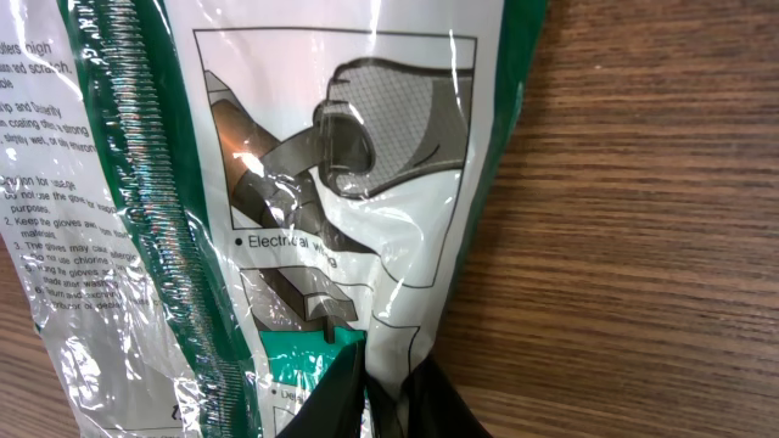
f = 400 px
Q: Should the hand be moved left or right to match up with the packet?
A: Left
